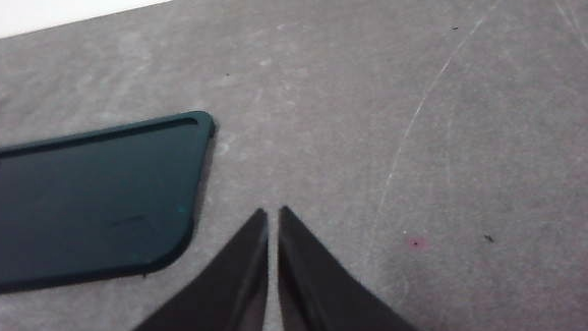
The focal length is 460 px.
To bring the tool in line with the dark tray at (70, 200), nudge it left.
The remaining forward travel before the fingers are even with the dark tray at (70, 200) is 0.20 m.
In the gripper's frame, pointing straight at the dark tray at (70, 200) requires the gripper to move down.
